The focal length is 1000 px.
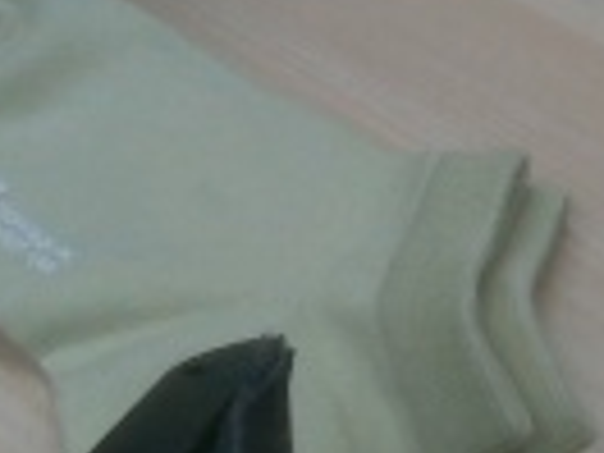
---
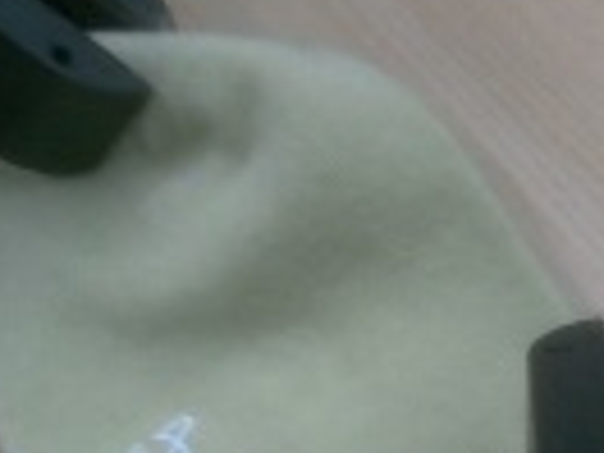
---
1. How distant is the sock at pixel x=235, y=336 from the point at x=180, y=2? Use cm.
9.2 cm
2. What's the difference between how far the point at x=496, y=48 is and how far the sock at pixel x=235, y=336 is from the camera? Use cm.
3.6 cm
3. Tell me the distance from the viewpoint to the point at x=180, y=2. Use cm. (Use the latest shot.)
22.5 cm
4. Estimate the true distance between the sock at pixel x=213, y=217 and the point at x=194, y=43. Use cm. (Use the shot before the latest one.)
6.0 cm
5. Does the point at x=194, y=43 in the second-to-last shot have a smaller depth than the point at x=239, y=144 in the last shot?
nope
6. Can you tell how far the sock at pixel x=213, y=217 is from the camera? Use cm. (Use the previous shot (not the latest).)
21.4 cm
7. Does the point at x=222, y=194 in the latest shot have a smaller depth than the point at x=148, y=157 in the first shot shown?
yep
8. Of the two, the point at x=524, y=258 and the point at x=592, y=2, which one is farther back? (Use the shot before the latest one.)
the point at x=592, y=2
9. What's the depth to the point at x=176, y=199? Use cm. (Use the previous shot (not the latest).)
22.0 cm
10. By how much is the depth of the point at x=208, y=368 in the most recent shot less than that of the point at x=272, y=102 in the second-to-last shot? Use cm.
7.3 cm
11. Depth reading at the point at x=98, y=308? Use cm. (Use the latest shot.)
17.0 cm
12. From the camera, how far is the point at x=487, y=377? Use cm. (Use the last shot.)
14.1 cm
